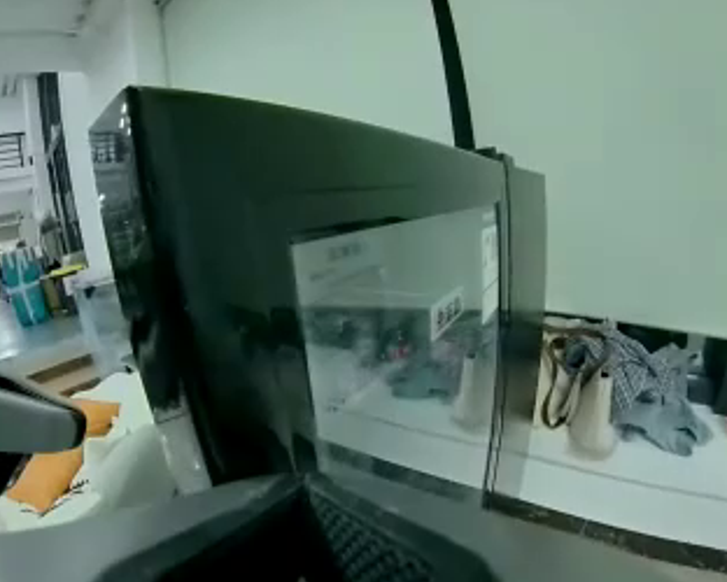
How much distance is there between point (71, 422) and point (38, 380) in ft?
9.347

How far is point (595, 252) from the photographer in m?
0.926

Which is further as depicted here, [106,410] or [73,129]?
[73,129]

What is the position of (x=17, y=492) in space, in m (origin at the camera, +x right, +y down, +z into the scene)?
(-1.212, 0.736, 0.782)

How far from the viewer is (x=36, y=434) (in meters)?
0.131

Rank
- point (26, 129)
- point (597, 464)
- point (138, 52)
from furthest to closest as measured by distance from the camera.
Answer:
1. point (26, 129)
2. point (138, 52)
3. point (597, 464)

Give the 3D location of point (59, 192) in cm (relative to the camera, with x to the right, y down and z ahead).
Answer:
(-500.6, -173.0, 446.0)

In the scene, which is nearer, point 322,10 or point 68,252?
point 322,10

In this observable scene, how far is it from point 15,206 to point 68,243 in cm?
169.0

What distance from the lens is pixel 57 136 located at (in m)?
4.046

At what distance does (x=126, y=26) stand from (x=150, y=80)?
44.5 cm

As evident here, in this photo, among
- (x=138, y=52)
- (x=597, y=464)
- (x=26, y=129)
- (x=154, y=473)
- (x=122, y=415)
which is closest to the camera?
(x=597, y=464)

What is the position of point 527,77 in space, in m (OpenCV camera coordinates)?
(0.479, -0.597, 0.892)

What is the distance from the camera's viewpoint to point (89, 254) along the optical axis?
122.27 inches

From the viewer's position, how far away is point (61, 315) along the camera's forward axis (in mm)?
3102

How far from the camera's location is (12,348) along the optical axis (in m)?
2.113

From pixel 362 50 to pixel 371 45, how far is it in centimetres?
3.9

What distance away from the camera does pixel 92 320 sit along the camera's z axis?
5.268 feet

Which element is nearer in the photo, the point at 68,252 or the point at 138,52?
the point at 138,52

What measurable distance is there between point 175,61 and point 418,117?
169.3 centimetres

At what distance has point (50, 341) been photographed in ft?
7.458

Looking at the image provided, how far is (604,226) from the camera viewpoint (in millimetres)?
894

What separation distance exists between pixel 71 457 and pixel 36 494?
189mm
